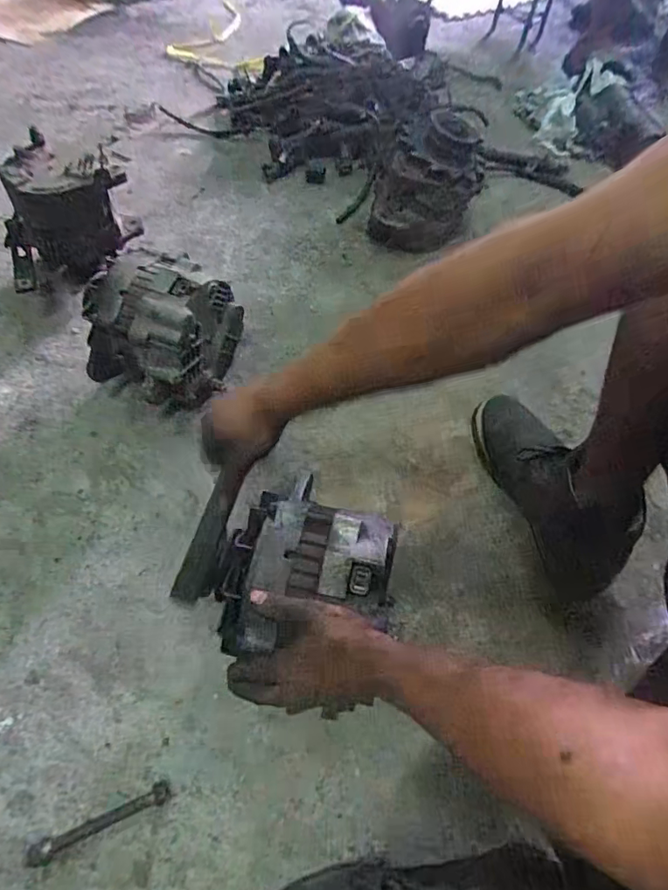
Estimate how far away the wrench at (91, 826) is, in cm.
48.4
